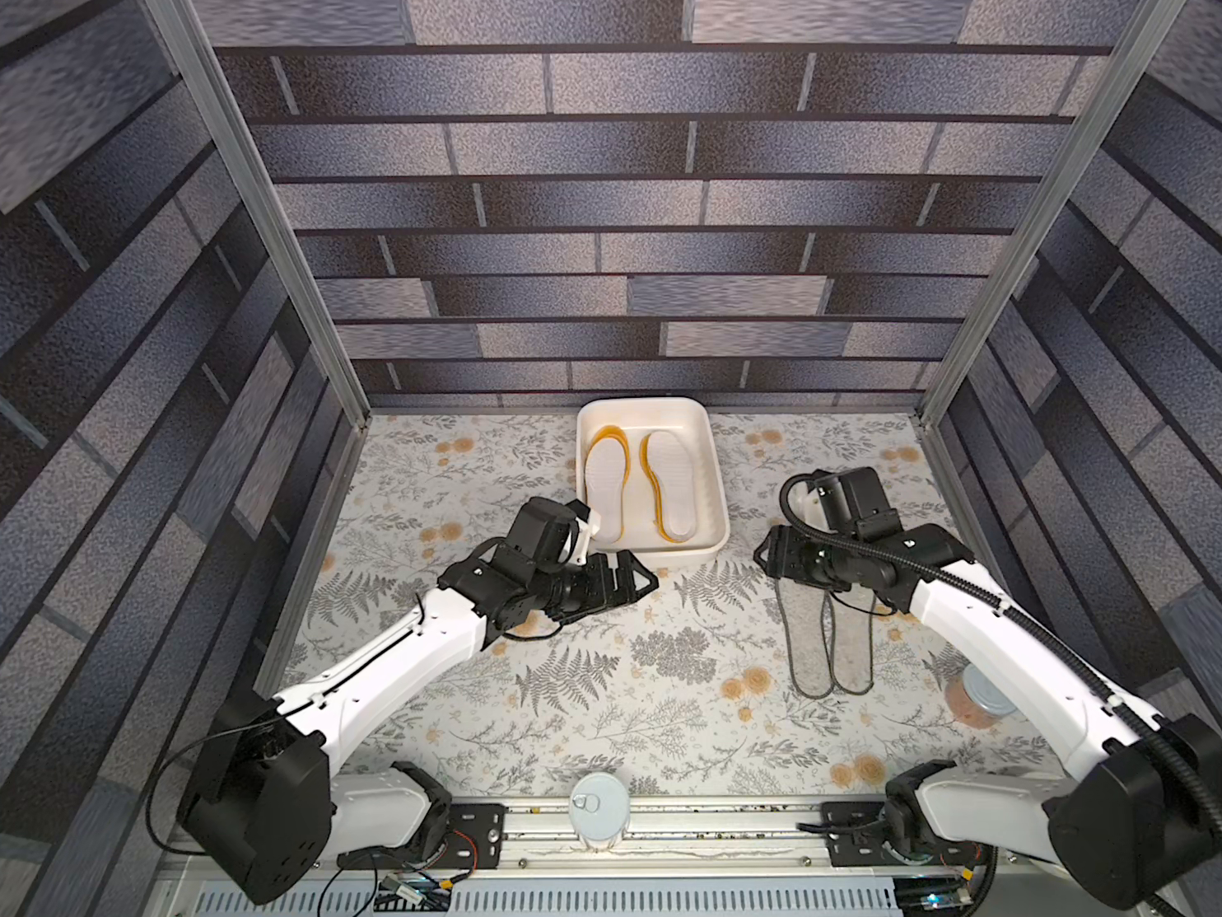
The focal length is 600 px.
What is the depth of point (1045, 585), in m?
0.943
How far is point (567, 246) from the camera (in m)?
1.005
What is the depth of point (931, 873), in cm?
74.2
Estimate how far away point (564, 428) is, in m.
1.211
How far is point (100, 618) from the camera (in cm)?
64.1
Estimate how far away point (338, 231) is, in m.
0.969
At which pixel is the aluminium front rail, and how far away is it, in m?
(725, 832), 0.774 m
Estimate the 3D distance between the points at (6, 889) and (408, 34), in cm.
101.1
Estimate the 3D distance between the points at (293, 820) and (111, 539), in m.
0.447
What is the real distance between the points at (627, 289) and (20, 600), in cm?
88.6
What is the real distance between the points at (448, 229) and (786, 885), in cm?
104.5
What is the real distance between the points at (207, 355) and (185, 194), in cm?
20.4
